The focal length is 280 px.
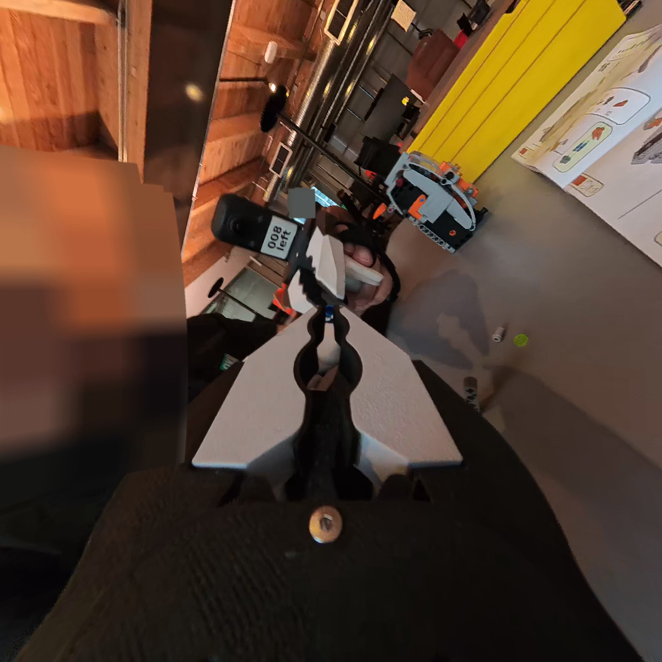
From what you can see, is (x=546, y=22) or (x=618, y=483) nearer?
(x=618, y=483)

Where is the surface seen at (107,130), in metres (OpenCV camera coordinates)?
(-2.390, -2.140, 2.969)

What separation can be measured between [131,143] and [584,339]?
13.263 feet

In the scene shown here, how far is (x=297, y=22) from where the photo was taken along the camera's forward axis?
493.8 centimetres

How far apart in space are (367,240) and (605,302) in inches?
6.61

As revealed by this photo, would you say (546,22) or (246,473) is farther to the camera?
(546,22)

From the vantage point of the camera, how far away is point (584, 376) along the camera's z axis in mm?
136

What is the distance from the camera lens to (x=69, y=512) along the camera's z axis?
9.96 inches

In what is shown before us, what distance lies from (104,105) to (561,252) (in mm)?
4224

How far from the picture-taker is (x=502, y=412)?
0.16 m

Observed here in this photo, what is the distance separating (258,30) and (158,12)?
8.643 ft

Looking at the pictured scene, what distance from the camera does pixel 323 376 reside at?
0.55m

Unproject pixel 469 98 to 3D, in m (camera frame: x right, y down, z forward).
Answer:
(0.183, -0.308, 0.367)

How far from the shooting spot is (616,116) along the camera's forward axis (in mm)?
204

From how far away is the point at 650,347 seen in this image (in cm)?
11.9

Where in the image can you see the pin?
[328, 314]

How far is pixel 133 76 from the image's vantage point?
253.4 cm

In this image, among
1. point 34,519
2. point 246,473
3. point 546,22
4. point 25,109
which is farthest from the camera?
point 25,109
